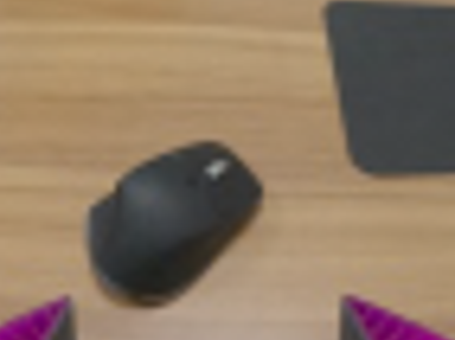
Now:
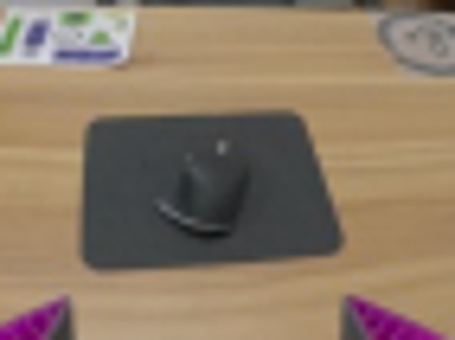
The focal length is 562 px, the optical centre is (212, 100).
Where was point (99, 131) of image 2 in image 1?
[339, 14]
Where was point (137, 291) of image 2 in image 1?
[427, 202]
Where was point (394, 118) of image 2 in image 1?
out of view
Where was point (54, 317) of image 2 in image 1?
on the gripper
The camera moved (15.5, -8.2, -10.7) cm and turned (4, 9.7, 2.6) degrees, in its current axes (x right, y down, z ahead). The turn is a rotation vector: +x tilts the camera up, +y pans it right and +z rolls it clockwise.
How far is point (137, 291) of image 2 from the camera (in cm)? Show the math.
Match in image 1: (427, 202)
Lens distortion: too large to triangulate
Depth ≈ 48.2 cm
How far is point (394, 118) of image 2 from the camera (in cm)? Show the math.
Match in image 1: out of view, so can't triangulate
Depth ≈ 69.0 cm
